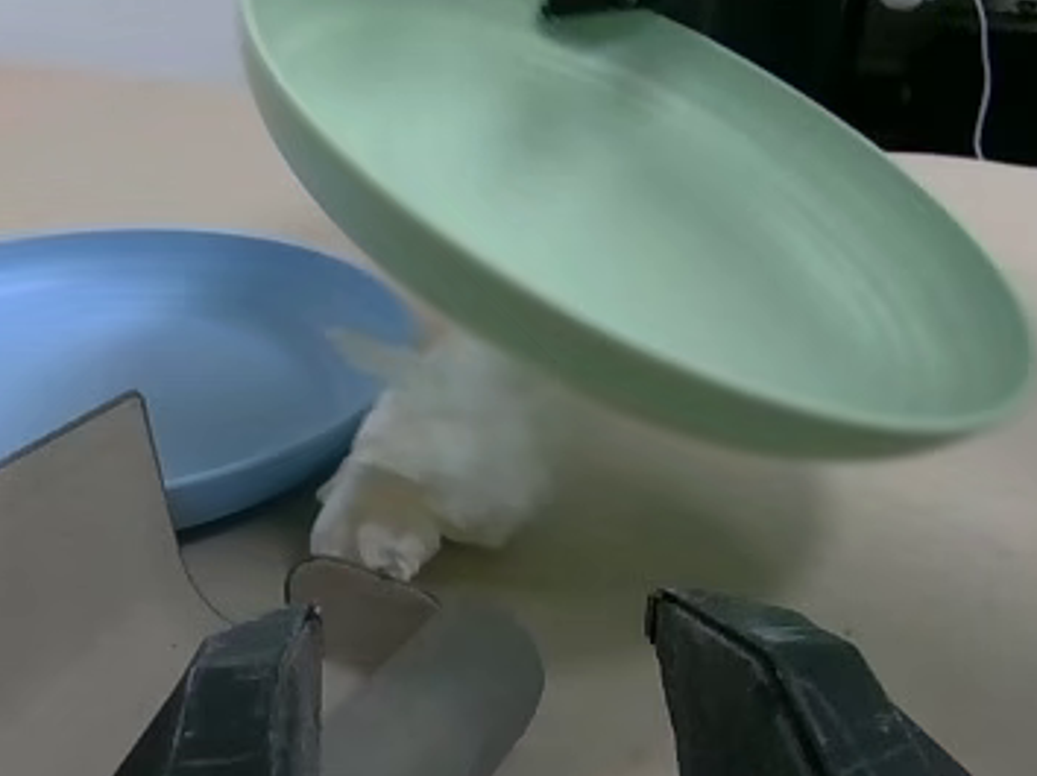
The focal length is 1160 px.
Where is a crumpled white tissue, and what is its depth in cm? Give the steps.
Position in the image: (437, 452)
Edge pixels: (362, 428), (537, 510)
Size in pixels = sqrt((537 - 362)^2 + (510 - 428)^2) = 193 px
Real size: about 4.6 cm
Distance = focal length * real size / size in pixels = 1160 * 4.6 / 193 = 27.6 cm
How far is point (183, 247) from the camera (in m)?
0.433
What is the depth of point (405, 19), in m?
0.316
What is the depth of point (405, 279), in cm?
21.6
